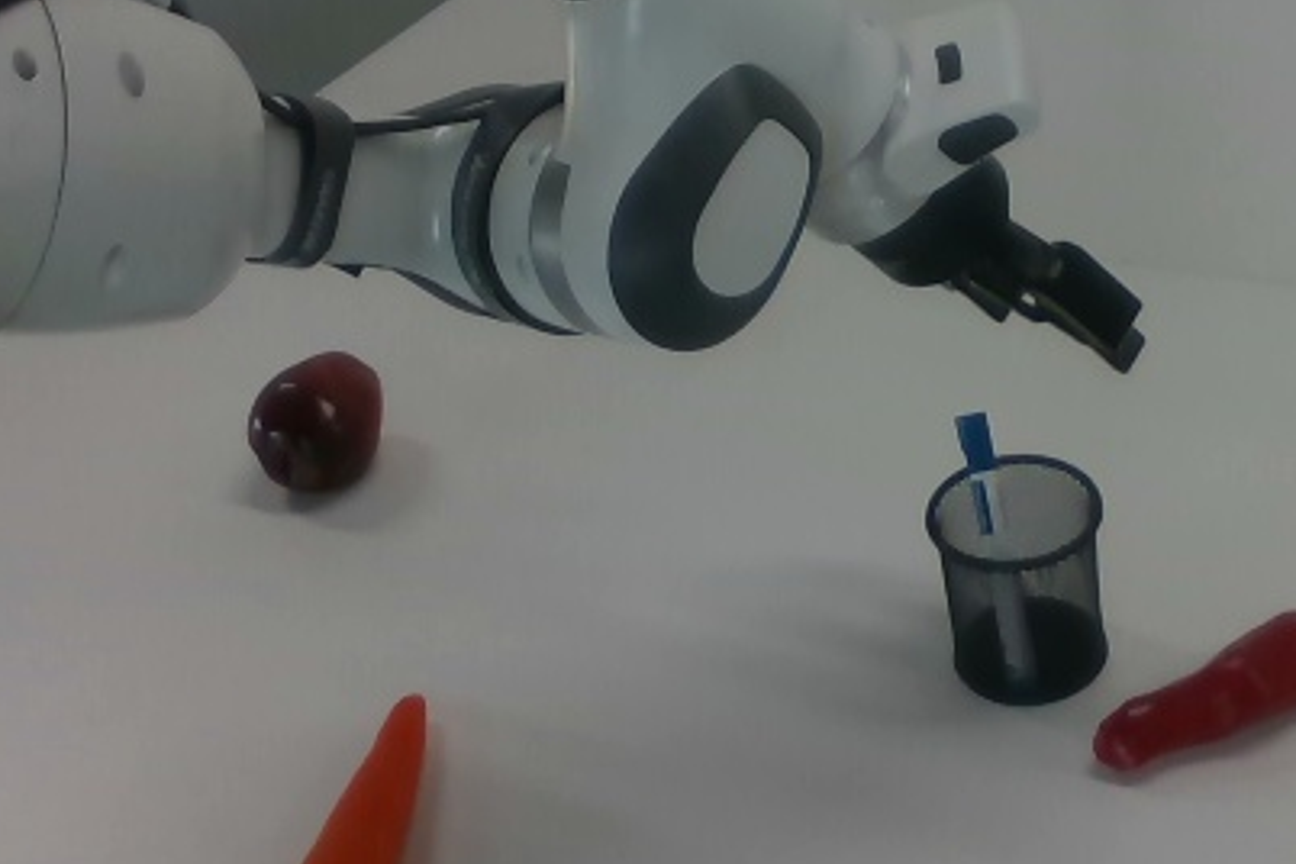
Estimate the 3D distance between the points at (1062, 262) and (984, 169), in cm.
5.4
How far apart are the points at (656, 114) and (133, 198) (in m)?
0.217
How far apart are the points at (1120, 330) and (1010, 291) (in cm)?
5.4
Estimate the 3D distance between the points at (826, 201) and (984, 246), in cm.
9.1
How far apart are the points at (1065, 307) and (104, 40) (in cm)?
44.4
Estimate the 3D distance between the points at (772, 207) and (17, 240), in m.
0.285
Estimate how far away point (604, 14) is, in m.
0.730
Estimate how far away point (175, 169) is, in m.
0.576
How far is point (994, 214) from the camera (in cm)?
87.6
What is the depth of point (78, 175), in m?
0.554
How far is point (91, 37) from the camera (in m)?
0.566
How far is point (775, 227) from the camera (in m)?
0.755
